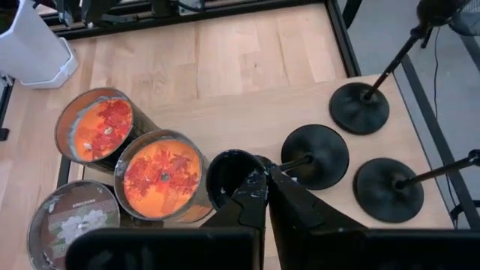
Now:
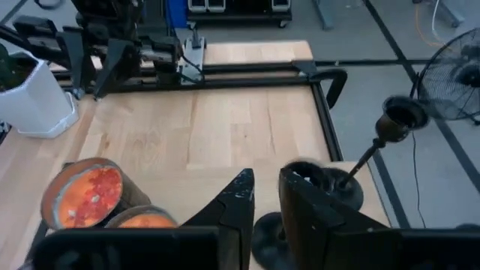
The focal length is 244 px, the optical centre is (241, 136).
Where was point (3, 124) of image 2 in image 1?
[5, 78]
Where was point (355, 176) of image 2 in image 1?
[379, 89]
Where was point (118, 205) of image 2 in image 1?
[132, 133]
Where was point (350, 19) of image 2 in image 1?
out of view
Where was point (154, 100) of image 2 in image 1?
[154, 37]
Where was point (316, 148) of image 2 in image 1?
[333, 72]
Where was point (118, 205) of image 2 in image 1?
[131, 132]
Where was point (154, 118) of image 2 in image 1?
[156, 57]
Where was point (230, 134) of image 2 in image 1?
[239, 65]
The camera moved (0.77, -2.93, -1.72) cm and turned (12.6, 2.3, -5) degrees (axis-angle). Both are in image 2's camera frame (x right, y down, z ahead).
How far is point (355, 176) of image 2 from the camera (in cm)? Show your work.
In image 1: (379, 89)
Lens distortion: small
Without the rotation = (379, 89) rotated by (-12.6, -2.3, 5) degrees = (366, 155)
Parallax in y = 155 - 176 = -21 px
Pixels from centre = 155 - 136 = 19 px
Depth = (focal length · move down - pixels from centre · move ahead) / parallax = (244 · (-2.93) - 19 · (-1.72)) / (-21) = (-714.92 - (-32.68)) / (-21) = -682.24 / (-21) = 32.5 cm
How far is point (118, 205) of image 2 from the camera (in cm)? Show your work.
In image 1: (132, 133)
Lens distortion: small
Without the rotation = (132, 133) rotated by (-12.6, -2.3, 5) degrees = (116, 177)
Parallax in y = 177 - 205 = -28 px
Pixels from centre = 177 - 136 = 41 px
Depth = (focal length · move down - pixels from centre · move ahead) / parallax = (244 · (-2.93) - 41 · (-1.72)) / (-28) = (-714.92 - (-70.52)) / (-28) = -644.4 / (-28) = 23.0 cm
